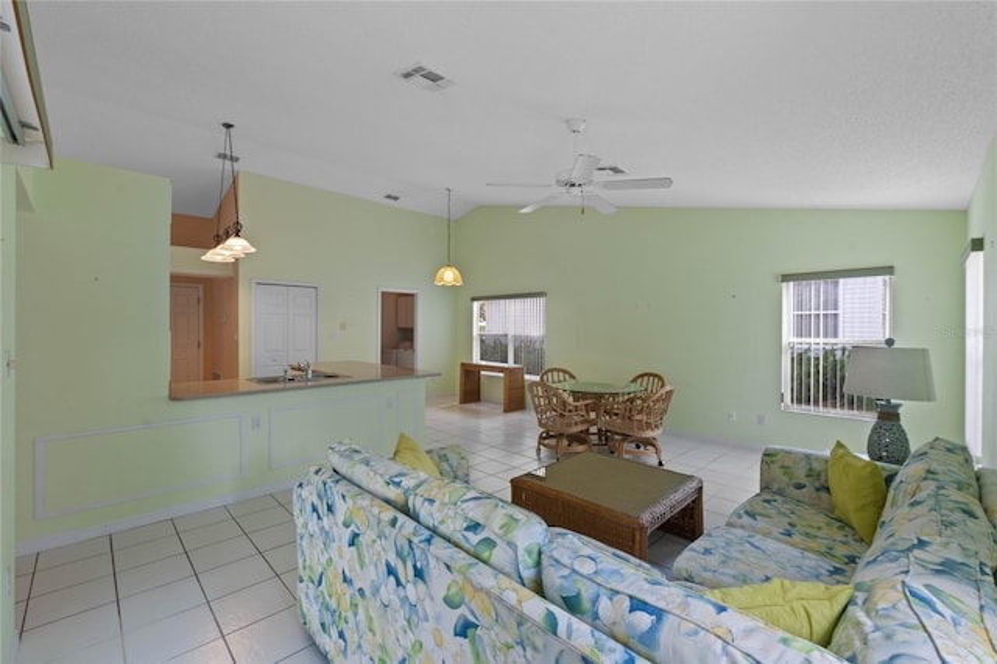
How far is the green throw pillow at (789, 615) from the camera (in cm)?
103.7
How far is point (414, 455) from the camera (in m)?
2.255
